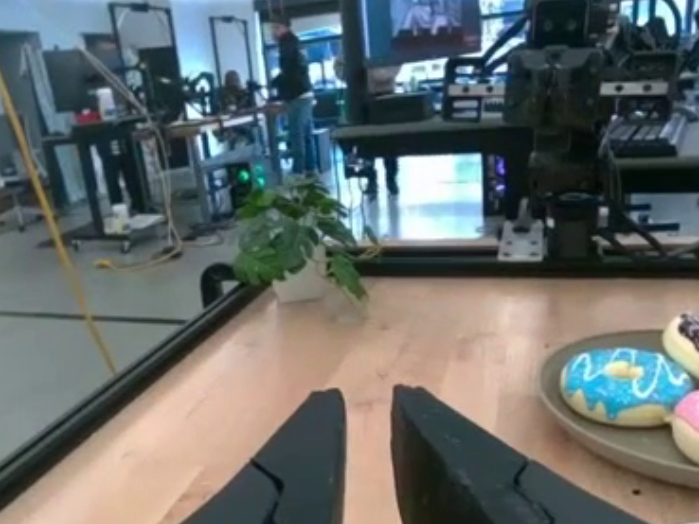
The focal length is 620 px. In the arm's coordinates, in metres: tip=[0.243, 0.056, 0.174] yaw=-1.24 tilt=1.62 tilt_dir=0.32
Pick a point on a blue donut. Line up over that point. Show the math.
Blue donut: at (663, 383)
Going straight down, the gripper lands: below the picture
Error right in the picture ≈ 0.213 m
Error up in the picture ≈ 0.267 m
Picture right, in the arm's axes = (cos(yaw), sin(yaw)) = (cos(-1.24), sin(-1.24)) = (0.325, -0.946)
Picture up, in the arm's axes = (-sin(yaw), cos(yaw)) = (0.946, 0.325)
Move = error right · picture right + error up · picture up = 0.213 · (0.325, -0.946) + 0.267 · (0.946, 0.325) = (0.322, -0.115) m
New position = tip + move = (0.243, 0.056) + (0.322, -0.115) = (0.565, -0.059) m
Distance to move = √(0.322² + (-0.115)²) = 0.342 m
Lined up before the move (within 0.02 m)? 0.342 ≥ 0.02, so no
